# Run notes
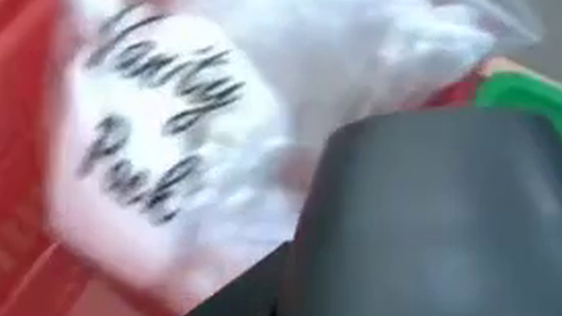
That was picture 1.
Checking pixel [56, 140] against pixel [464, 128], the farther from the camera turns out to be pixel [56, 140].
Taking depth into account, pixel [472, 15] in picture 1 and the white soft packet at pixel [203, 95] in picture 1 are 7 cm apart.
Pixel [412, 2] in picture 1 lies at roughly 15 cm from the camera.
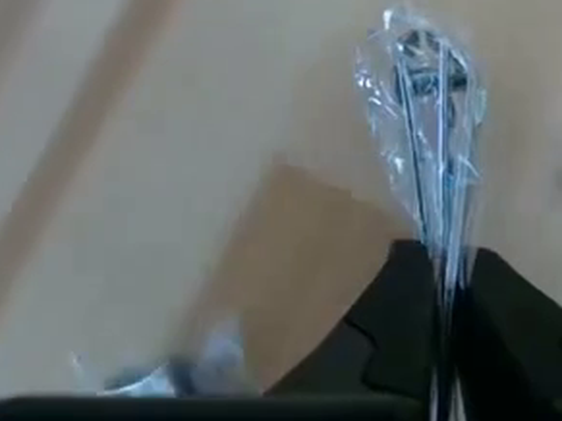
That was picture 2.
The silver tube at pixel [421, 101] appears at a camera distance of 12 cm.
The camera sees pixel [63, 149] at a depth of 14 cm.
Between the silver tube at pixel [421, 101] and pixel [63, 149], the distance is 8 cm.
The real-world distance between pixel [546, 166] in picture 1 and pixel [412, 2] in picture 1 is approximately 8 cm.
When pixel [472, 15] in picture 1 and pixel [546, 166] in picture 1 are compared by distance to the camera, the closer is pixel [546, 166] in picture 1.
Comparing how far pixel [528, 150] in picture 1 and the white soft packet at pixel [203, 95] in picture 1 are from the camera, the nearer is pixel [528, 150] in picture 1.
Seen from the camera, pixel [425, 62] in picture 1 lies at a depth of 15 cm.
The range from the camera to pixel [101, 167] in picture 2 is 14 cm.
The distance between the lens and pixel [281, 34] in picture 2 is 13 cm.
